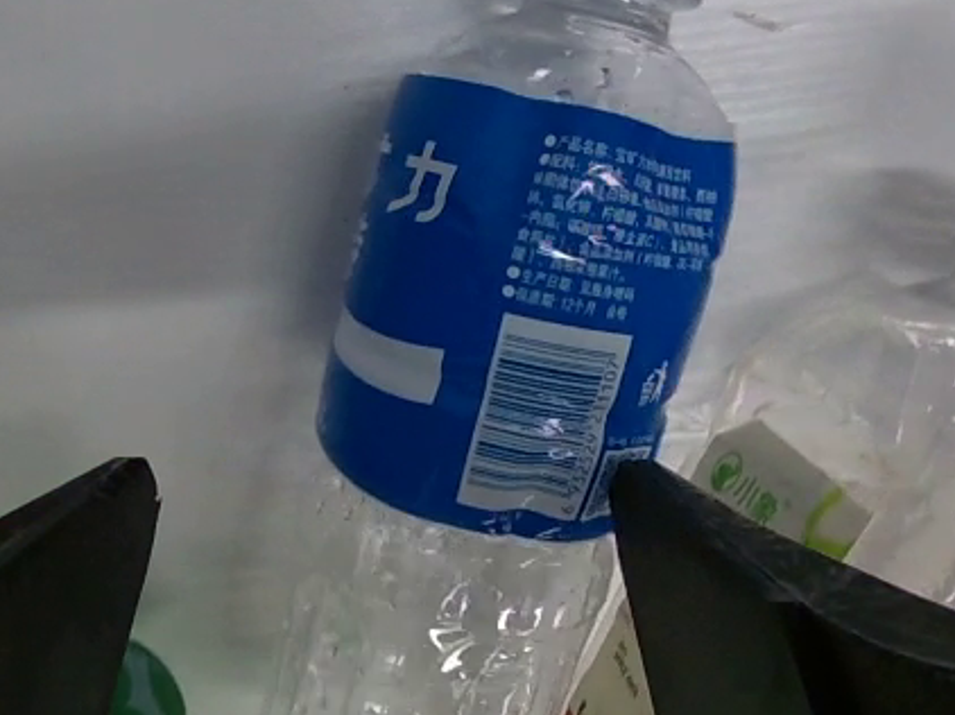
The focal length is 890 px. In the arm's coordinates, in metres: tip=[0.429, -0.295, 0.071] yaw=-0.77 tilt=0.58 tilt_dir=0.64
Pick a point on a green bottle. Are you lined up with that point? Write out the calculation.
Green bottle: pixel (148, 707)
Spot straight below the gripper: (378, 475)
Error right in the picture ≈ -0.049 m
Error up in the picture ≈ -0.061 m
Picture right, in the arm's axes = (cos(yaw), sin(yaw)) = (cos(-0.77), sin(-0.77)) = (0.718, -0.696)
Picture up, in the arm's axes = (-sin(yaw), cos(yaw)) = (0.696, 0.718)
Move = error right * picture right + error up * picture up = -0.049 * (0.718, -0.696) + (-0.061) * (0.696, 0.718) = (-0.078, -0.010) m
Target = tip + move = (0.429, -0.295) + (-0.078, -0.010) = (0.351, -0.305) m
Length of the move = sqrt((-0.078)^2 + (-0.010)^2) = 0.079 m
Lined up (within 0.02 m)? 0.079 >= 0.02, so no
